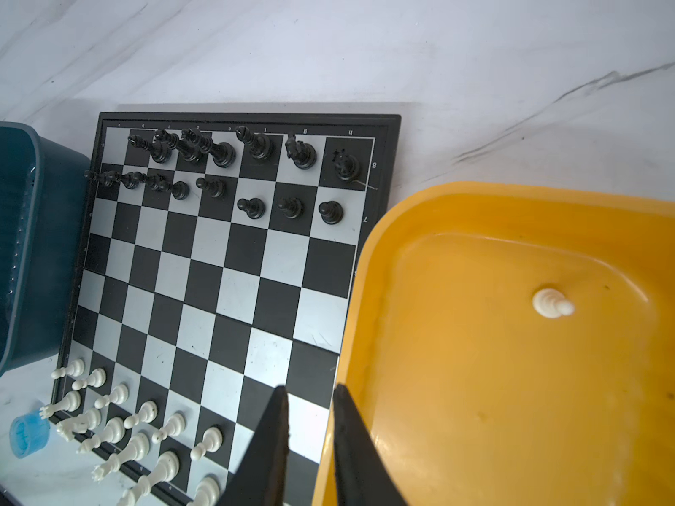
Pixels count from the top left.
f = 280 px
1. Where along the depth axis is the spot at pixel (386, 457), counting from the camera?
8.1 inches, roughly.
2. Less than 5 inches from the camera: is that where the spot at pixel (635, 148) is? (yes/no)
No.
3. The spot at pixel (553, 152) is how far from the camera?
It's roughly 7.4 inches from the lens.
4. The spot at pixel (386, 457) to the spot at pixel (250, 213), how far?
It comes to 7.4 inches.
